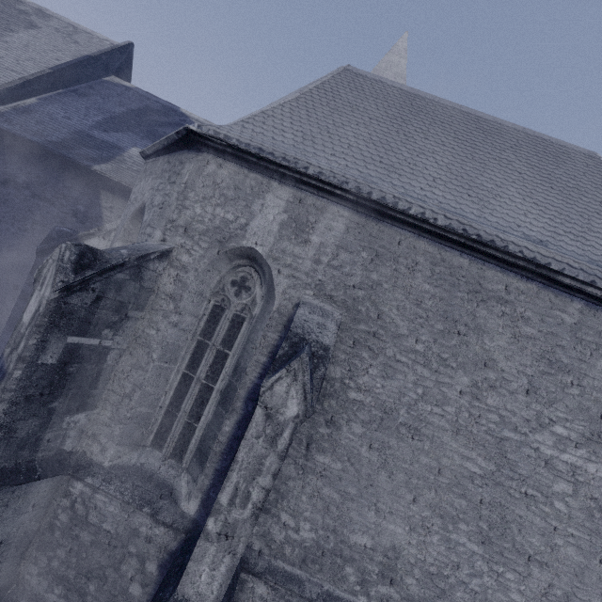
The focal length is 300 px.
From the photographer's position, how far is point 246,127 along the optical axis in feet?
17.1

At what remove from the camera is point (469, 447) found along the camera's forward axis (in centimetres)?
416

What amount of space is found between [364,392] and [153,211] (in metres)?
4.49

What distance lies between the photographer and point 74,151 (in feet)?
30.0

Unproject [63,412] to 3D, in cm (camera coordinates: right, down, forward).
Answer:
(-329, 154, 417)

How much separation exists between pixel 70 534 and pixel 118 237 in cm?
497

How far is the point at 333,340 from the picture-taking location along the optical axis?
12.9ft

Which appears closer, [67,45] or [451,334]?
[451,334]

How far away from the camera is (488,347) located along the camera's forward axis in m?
4.25

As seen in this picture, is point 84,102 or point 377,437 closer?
point 377,437

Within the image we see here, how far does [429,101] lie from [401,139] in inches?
100

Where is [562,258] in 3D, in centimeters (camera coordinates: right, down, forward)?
(375, -61, 431)

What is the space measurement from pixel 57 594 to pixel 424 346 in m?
6.29

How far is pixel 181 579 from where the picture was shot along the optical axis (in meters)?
3.16

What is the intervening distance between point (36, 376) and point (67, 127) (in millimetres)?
9923

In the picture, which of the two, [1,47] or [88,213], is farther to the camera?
[1,47]

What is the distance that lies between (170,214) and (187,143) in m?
1.20

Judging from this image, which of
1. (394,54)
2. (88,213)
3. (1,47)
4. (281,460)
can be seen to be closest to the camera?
(281,460)

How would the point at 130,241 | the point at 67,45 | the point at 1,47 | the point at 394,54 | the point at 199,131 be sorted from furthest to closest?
1. the point at 394,54
2. the point at 67,45
3. the point at 1,47
4. the point at 130,241
5. the point at 199,131

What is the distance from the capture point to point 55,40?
38.6 feet

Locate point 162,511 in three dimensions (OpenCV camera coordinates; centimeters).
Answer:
(-198, 301, 430)

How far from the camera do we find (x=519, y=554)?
401 centimetres

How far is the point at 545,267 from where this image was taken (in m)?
4.06
